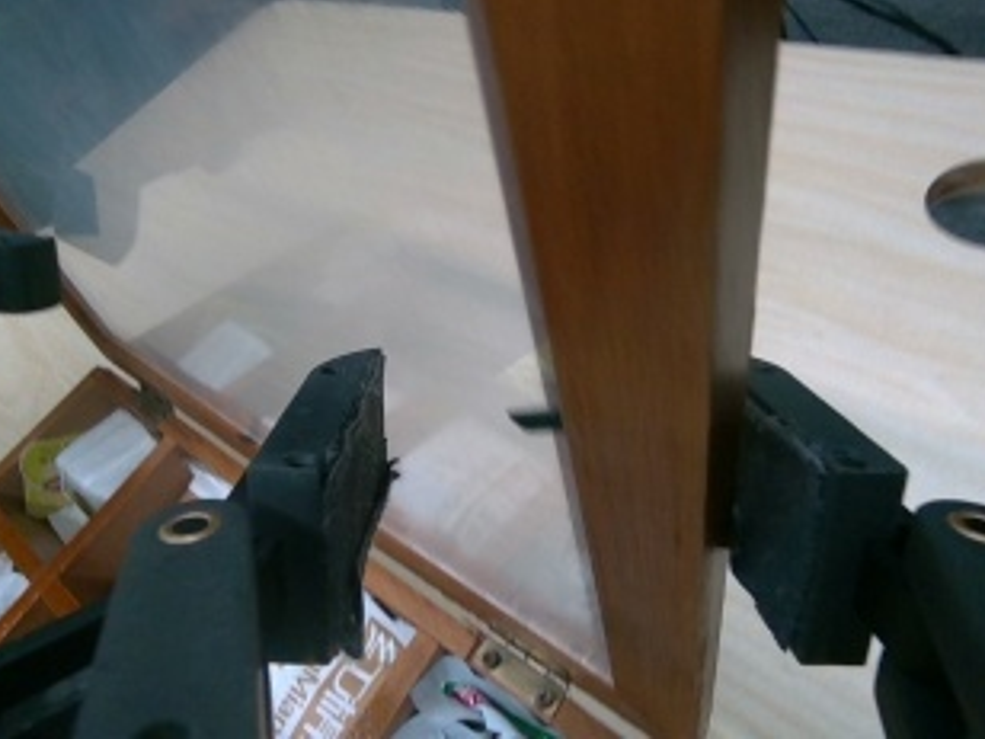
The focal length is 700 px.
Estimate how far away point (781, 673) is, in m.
0.196
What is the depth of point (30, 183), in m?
0.192
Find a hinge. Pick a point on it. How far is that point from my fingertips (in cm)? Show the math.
Where the fingertips would meet: pixel (533, 395), depth ≈ 11.2 cm
Hinge: pixel (506, 663), depth ≈ 17.0 cm
Forward = object depth - fingertip depth = 17.0 - 11.2 = 5.8 cm
Right of the fingertips ≈ -0.2 cm
Down from the fingertips ≈ 6.9 cm
Distance = sqrt(forward^2 + right^2 + down^2) = sqrt(5.8^2 + (-0.2)^2 + 6.9^2) = 9.0 cm
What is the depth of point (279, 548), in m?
0.072
